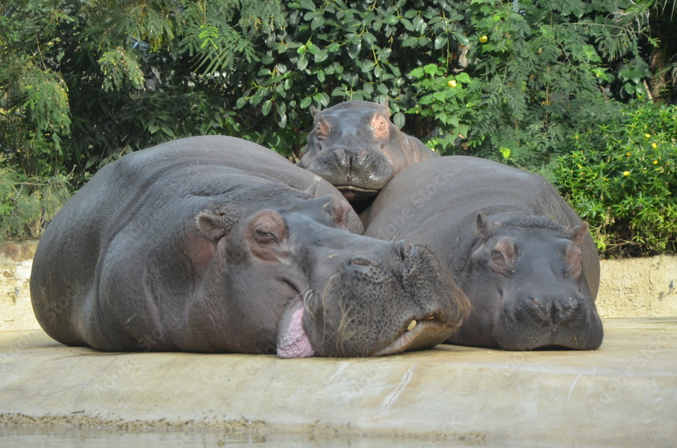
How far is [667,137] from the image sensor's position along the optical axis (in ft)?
55.4

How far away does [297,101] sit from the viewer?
63.9 ft

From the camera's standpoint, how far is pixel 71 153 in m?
19.5

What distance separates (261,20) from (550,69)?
2.91 m

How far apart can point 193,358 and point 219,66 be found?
1123 cm

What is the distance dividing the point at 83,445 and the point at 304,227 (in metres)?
2.05

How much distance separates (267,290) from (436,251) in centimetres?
272

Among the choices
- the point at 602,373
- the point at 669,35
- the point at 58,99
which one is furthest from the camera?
the point at 669,35

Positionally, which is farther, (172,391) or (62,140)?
(62,140)

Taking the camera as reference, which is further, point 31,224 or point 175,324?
point 31,224

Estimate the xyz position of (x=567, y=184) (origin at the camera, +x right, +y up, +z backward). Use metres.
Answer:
(2.05, 0.35, -17.23)

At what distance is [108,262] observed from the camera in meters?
8.99

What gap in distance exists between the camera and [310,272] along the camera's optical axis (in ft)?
25.0

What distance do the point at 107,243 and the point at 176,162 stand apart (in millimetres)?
629

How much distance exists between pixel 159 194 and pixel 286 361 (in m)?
2.10

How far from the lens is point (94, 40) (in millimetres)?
17960

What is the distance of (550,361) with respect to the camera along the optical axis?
23.4 feet

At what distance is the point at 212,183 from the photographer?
881cm

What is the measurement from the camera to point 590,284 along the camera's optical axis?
1096 centimetres

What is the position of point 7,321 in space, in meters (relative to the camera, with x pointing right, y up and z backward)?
(-3.12, -0.92, -18.10)

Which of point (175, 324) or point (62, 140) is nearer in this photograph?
point (175, 324)

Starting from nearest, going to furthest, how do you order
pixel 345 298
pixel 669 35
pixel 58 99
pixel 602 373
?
pixel 602 373 < pixel 345 298 < pixel 58 99 < pixel 669 35

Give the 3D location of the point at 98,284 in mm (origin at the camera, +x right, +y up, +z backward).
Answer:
(-1177, -298, -9397)
